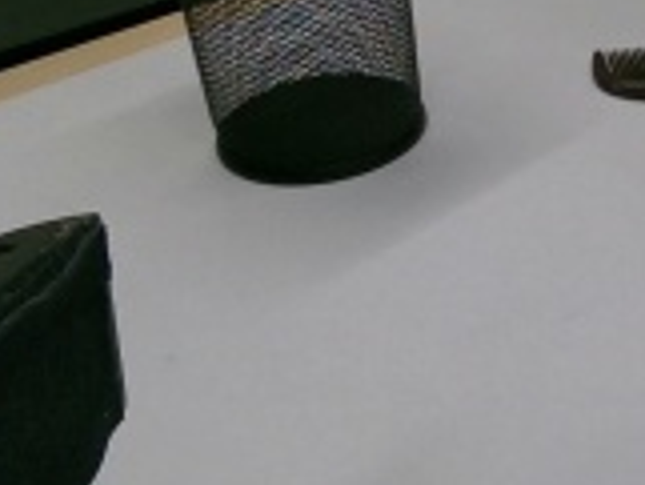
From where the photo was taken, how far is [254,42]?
304 millimetres

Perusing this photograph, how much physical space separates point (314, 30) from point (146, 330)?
11.3 cm

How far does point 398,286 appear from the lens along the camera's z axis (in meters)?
0.264

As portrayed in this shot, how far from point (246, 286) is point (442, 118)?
0.122 meters

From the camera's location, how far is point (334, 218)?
0.996 feet

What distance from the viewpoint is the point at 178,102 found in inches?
15.97

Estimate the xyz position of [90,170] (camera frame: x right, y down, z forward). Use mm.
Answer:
(-89, -28, 363)

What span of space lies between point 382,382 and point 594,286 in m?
0.070

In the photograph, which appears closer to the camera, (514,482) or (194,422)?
(514,482)

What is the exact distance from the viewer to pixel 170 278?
289mm

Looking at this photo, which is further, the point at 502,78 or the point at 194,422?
the point at 502,78

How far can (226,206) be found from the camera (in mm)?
322

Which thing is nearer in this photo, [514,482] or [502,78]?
[514,482]

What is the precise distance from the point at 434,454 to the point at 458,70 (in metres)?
0.226

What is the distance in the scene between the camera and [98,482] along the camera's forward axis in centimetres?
22.1

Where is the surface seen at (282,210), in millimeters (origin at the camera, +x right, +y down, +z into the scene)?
(-13, -11, 312)

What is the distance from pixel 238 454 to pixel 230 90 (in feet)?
0.478

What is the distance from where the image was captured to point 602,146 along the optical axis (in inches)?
12.35

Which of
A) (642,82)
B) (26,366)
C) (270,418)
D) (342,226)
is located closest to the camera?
(26,366)

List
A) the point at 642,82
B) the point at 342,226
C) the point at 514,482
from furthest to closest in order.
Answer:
the point at 642,82, the point at 342,226, the point at 514,482

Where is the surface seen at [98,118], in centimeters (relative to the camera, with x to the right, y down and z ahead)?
(-9.6, -5.4, 40.4)

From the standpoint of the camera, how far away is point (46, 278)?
8.5 cm

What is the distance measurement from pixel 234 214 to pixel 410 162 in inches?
2.65
